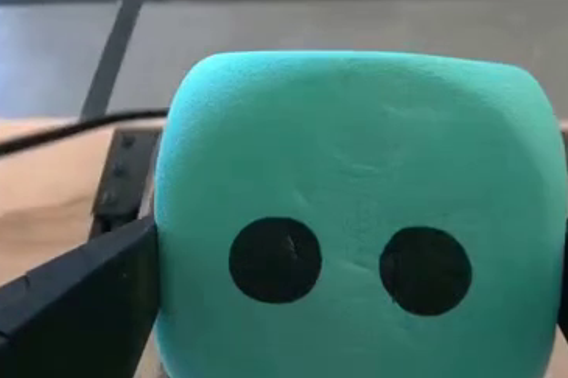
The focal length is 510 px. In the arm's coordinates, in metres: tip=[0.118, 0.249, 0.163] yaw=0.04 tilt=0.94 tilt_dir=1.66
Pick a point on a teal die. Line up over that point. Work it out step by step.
Teal die: at (360, 224)
Spot straight below the gripper: (354, 230)
Gap right in the image ≈ 0.001 m
Gap up in the image ≈ -0.007 m
Image right, in the arm's axes = (cos(yaw), sin(yaw)) = (cos(0.04), sin(0.04)) = (0.999, 0.040)
Image up, in the arm's axes = (-sin(yaw), cos(yaw)) = (-0.040, 0.999)
Move = gap right * image right + gap up * image up = 0.001 * (0.999, 0.040) + (-0.007) * (-0.040, 0.999) = (0.001, -0.007) m
Goal = tip + move = (0.118, 0.249) + (0.001, -0.007) = (0.119, 0.242) m
Distance to move = sqrt(0.001^2 + (-0.007)^2) = 0.007 m
Lined up before the move (within 0.02 m)? 0.007 < 0.02, so yes
